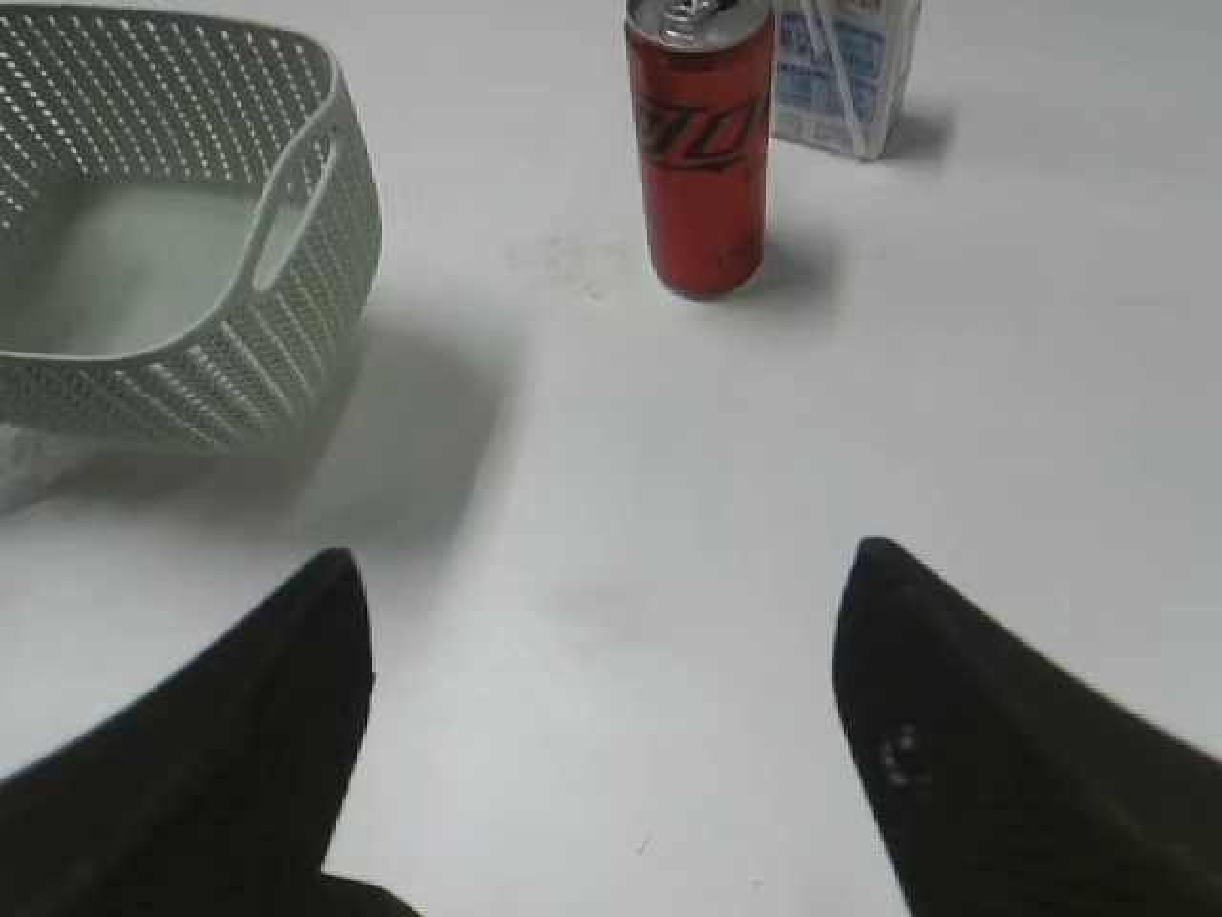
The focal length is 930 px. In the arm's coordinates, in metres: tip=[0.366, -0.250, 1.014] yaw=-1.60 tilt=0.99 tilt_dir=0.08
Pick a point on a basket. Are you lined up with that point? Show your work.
Basket: pixel (170, 228)
Spot straight below the gripper: (709, 866)
Offset right in the image ≈ -0.225 m
Offset up in the image ≈ 0.269 m
Image right, in the arm's axes = (cos(yaw), sin(yaw)) = (cos(-1.60), sin(-1.60)) = (-0.029, -1.000)
Image up, in the arm's axes = (-sin(yaw), cos(yaw)) = (1.000, -0.029)
Move = offset right × image right + offset up × image up = -0.225 × (-0.029, -1.000) + 0.269 × (1.000, -0.029) = (0.276, 0.217) m
New position = tip + move = (0.366, -0.250) + (0.276, 0.217) = (0.642, -0.033) m
Distance to move = √(0.276² + 0.217²) = 0.351 m
Lined up (within 0.02 m)? 0.351 ≥ 0.02, so no
